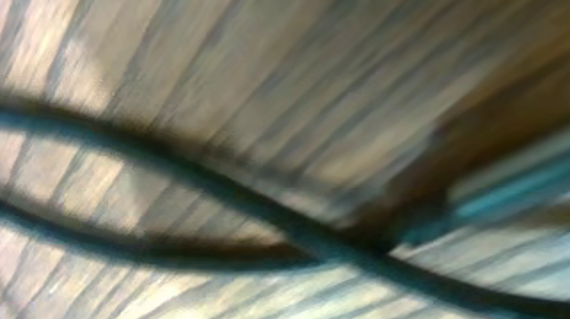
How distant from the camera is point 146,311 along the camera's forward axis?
0.144 metres

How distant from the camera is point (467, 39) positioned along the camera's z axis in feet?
0.227

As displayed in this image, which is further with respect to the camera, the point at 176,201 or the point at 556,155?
the point at 176,201

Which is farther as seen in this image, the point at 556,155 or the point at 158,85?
the point at 158,85

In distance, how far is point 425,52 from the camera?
0.072 metres

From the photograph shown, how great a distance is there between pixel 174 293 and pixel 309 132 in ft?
0.208

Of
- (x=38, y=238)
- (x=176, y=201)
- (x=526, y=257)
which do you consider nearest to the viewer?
(x=526, y=257)

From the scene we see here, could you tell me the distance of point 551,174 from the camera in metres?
0.076

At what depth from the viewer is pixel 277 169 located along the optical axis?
96 mm

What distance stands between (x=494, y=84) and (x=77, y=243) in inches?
3.86

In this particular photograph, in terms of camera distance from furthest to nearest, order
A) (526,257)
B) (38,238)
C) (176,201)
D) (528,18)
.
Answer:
(38,238) > (176,201) > (526,257) > (528,18)

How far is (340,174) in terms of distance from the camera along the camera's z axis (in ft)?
0.301

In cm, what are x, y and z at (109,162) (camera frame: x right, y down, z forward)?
(-3.2, 0.1, 11.2)

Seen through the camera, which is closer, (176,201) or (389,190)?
(389,190)

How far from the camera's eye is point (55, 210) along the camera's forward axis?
129 millimetres

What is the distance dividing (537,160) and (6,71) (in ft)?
0.290

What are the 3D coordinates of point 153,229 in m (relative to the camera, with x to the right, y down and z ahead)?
(-0.026, 0.014, 0.121)

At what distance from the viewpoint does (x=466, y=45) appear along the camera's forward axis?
6.9 cm

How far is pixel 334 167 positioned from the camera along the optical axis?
91mm

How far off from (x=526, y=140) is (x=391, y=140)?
19 millimetres

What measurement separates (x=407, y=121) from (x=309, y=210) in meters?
0.027

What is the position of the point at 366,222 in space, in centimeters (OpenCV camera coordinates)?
(1.4, 1.1, 9.6)
